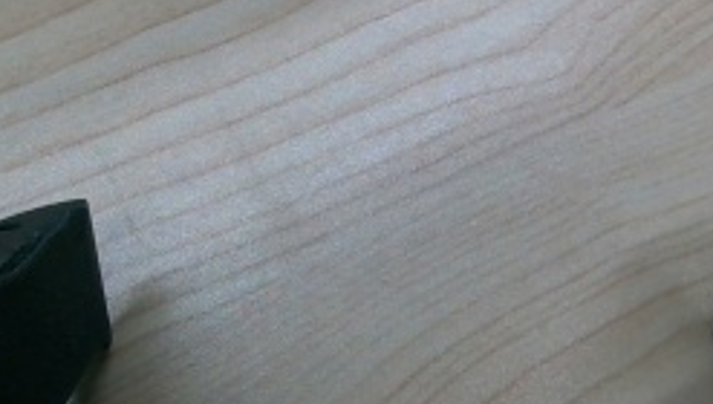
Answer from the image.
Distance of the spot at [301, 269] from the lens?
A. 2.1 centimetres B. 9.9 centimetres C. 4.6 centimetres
B
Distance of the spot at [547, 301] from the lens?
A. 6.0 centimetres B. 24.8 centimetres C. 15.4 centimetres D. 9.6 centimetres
D
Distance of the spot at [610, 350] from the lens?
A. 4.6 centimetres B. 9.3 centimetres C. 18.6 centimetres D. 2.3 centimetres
B
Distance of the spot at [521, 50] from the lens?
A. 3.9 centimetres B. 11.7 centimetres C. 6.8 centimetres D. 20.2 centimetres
B
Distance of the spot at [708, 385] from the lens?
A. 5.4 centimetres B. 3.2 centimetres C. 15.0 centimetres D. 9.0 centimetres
D
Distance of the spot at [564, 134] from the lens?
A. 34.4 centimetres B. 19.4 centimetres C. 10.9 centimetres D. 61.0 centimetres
C
